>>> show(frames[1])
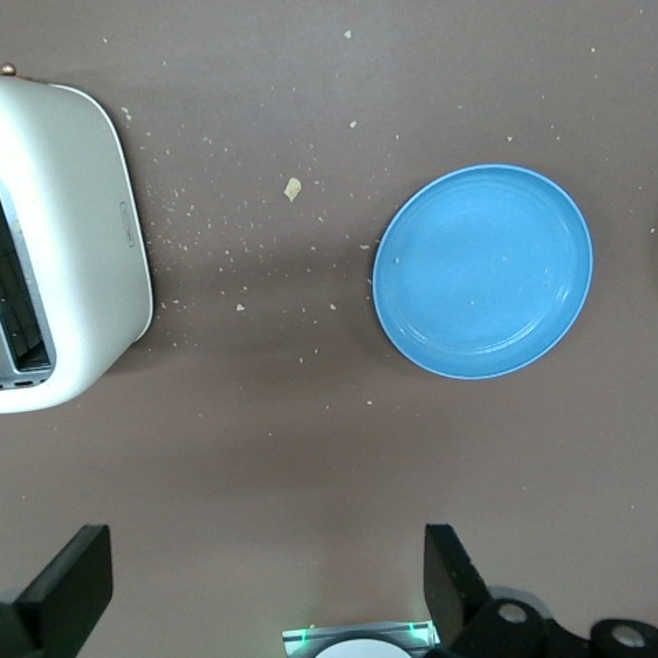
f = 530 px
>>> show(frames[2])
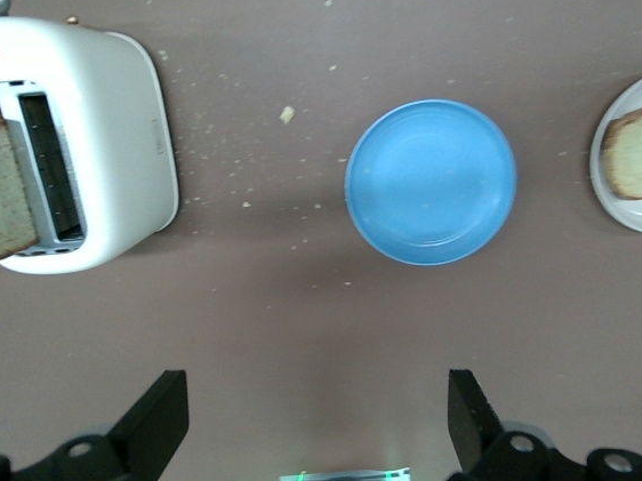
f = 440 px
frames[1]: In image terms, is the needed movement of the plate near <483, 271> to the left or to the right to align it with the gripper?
left
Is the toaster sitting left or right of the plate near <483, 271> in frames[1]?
left
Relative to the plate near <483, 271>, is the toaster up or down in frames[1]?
up
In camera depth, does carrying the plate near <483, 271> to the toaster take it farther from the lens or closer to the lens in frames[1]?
closer
